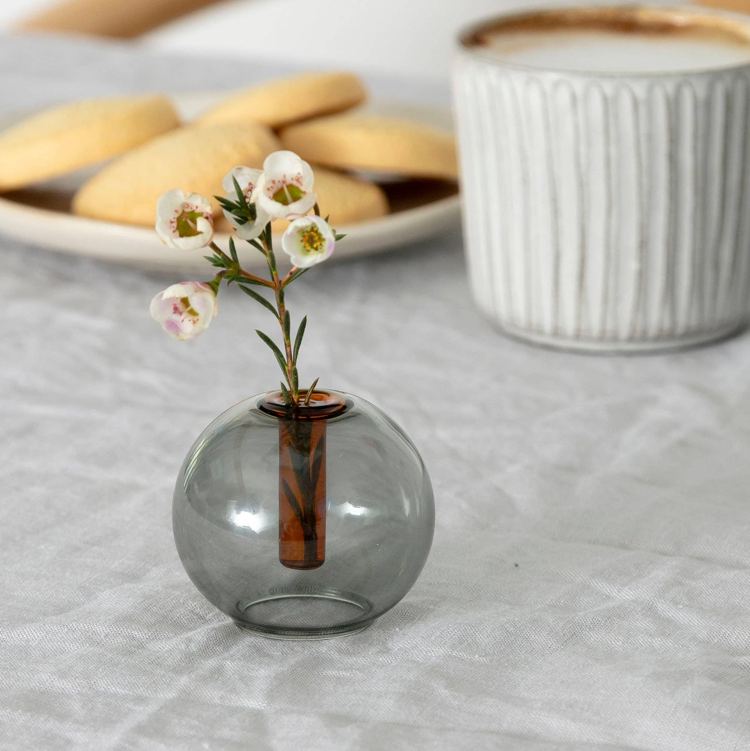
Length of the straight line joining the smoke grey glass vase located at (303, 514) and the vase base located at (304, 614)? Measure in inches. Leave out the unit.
1.4

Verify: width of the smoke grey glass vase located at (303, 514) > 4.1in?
no

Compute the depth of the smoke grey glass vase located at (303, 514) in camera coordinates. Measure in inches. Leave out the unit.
18.2

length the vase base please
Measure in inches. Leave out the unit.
1.6

